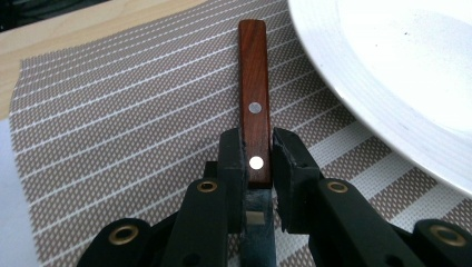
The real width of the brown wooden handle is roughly 1 cm.
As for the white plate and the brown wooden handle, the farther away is the white plate.
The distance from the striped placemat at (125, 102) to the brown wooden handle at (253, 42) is 7 cm.
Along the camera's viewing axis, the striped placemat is 12 cm out.
